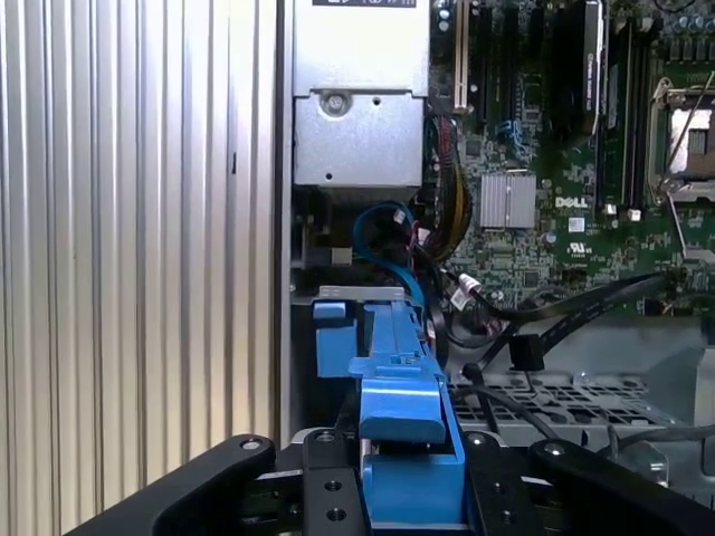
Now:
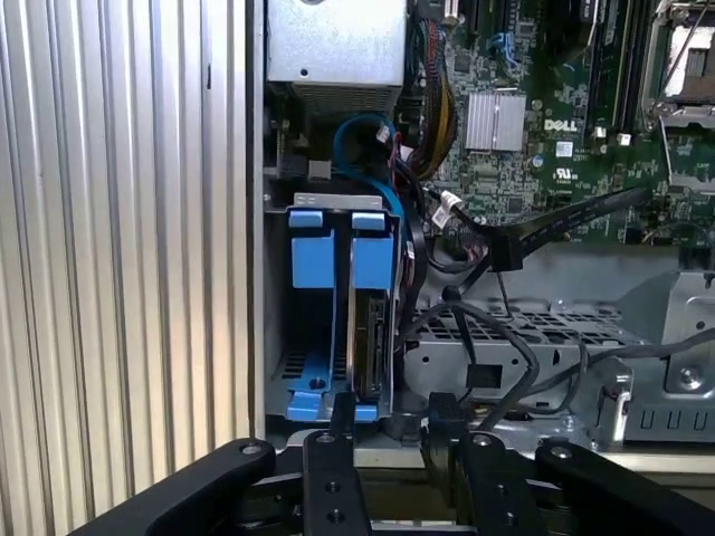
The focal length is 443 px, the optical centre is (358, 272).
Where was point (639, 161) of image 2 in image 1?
[651, 234]
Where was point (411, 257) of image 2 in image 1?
[432, 336]
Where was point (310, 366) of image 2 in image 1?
hidden
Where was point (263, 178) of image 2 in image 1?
[290, 272]
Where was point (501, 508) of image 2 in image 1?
on the gripper
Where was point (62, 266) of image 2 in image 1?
[88, 345]
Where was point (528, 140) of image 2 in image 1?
[541, 217]
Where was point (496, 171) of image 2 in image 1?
[511, 247]
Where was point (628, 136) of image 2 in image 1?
[638, 212]
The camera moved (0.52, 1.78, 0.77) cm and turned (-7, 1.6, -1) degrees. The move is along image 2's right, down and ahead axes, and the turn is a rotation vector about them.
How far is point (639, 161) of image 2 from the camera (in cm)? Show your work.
Match in image 1: (651, 234)
Lens distortion: small
With the camera's turn undone = (651, 234) rotated by (7, -1.6, 1) degrees = (639, 185)
Parallax in y = 185 - 161 = 24 px
Pixels from centre = 185 - 272 = -87 px
Depth = (focal length × move down - pixels from centre × move ahead) / parallax = (443 × 1.78 - (-87) × 0.77) / 24 = (788.54 - (-66.99)) / 24 = 855.53 / 24 = 35.6 cm
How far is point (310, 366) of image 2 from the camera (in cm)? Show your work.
Match in image 1: hidden, so can't triangulate
Estimated depth ≈ 30.0 cm
